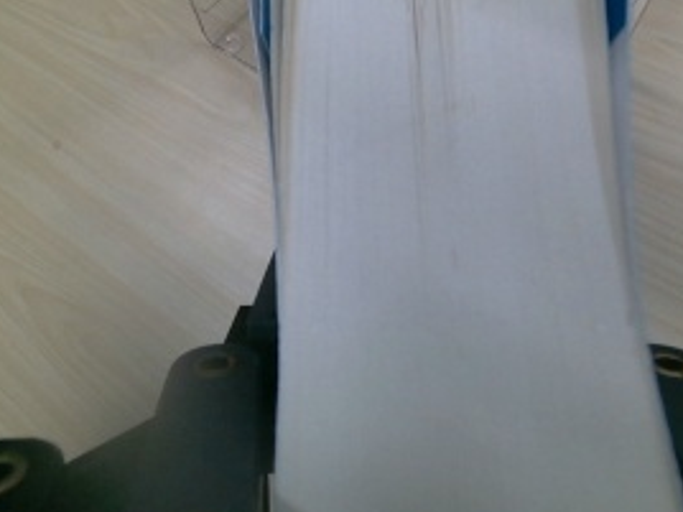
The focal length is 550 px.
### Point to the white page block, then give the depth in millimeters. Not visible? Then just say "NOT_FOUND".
column 457, row 256, 73 millimetres

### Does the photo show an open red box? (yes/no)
no

